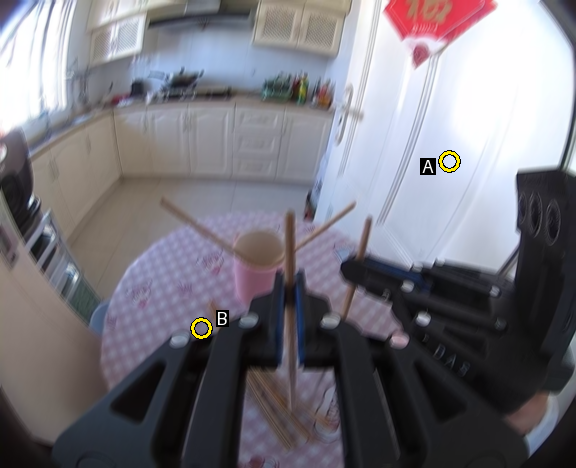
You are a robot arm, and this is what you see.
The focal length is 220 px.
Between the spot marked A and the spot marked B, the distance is 23 inches.
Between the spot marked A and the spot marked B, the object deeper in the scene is the spot marked A.
